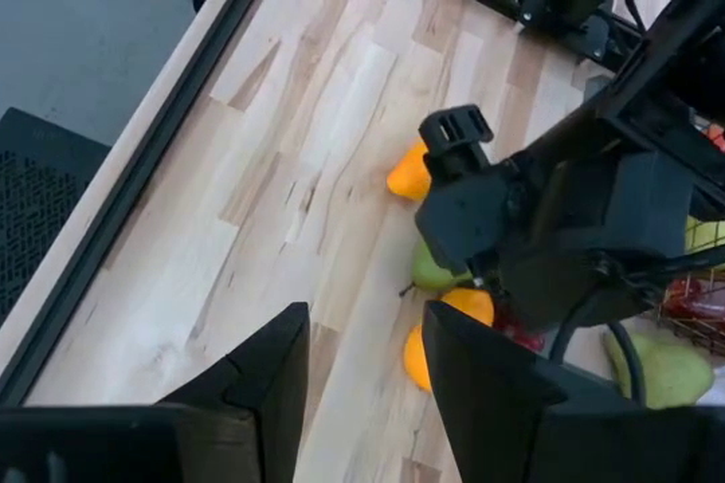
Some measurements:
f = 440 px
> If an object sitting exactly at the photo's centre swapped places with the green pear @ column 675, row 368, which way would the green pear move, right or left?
left
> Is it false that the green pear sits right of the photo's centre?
no
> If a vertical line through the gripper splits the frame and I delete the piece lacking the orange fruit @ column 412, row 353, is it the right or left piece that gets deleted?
left
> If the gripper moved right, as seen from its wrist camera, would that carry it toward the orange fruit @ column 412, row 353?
yes
